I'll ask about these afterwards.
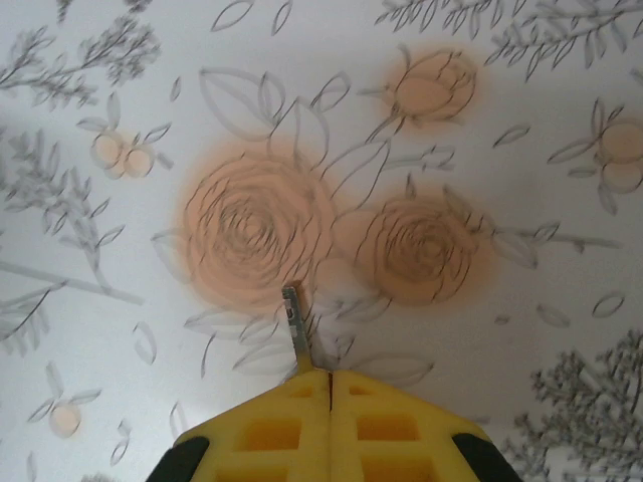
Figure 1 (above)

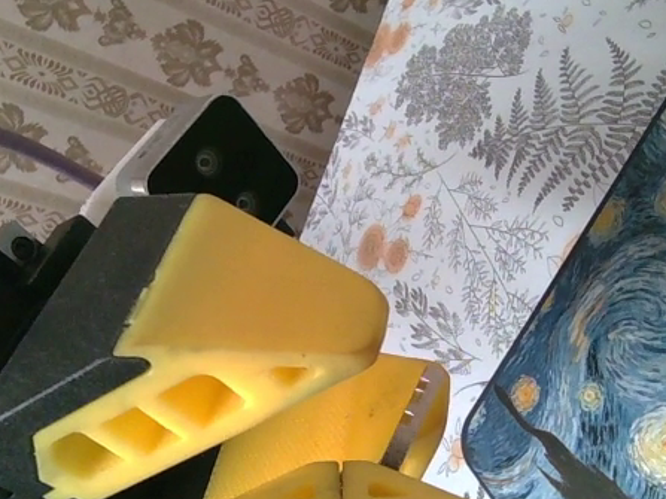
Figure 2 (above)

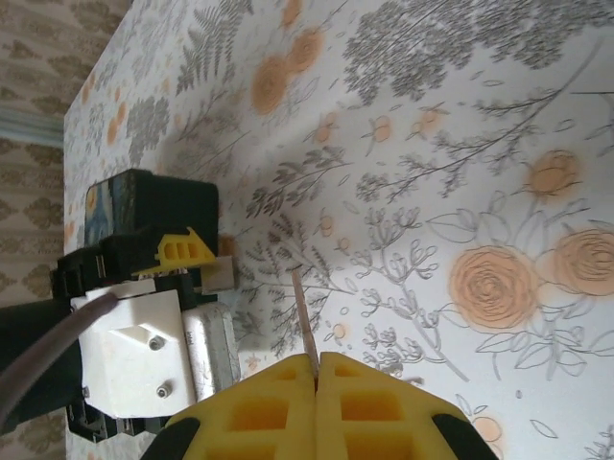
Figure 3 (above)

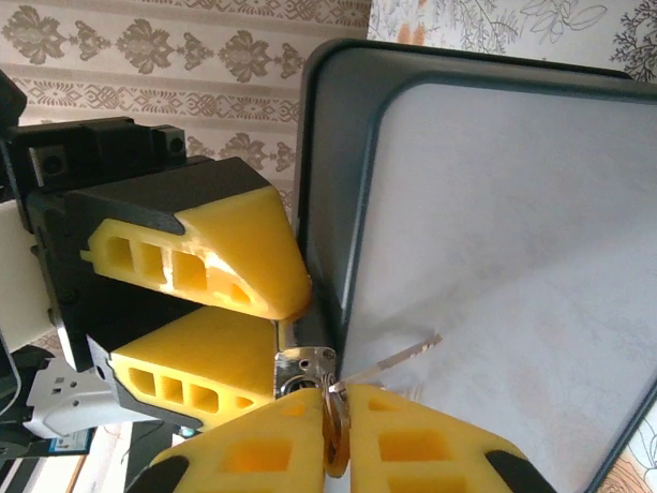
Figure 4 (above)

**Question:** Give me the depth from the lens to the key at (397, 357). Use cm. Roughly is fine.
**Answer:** 12

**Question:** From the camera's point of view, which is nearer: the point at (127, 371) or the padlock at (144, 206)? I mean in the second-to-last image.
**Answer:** point at (127, 371)

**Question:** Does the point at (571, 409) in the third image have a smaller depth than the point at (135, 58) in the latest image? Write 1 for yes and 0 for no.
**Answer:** 1

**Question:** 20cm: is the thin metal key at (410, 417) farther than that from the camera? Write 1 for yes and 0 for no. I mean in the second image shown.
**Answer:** 0

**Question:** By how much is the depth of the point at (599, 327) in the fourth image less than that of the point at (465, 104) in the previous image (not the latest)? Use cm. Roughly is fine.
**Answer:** 6

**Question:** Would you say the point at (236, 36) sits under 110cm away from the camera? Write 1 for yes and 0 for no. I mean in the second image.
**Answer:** 1

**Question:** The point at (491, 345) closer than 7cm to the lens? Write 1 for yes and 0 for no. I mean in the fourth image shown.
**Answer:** 0

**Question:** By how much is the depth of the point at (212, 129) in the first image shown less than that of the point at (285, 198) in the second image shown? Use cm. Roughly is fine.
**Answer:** 9

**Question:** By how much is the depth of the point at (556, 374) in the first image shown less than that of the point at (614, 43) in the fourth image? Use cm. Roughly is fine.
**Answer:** 8

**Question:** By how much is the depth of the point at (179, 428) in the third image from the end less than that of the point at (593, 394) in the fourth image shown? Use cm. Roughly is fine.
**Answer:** 5

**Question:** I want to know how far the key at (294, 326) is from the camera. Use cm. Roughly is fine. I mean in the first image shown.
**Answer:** 10

